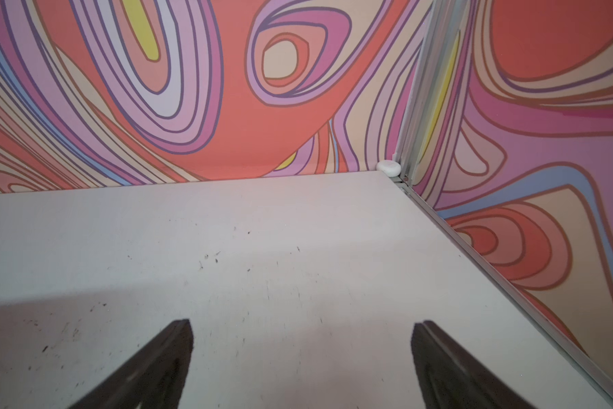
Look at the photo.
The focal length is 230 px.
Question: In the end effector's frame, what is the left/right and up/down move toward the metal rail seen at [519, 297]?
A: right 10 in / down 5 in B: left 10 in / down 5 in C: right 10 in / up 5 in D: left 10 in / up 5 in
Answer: A

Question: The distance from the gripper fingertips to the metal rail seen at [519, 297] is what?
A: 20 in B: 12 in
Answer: B

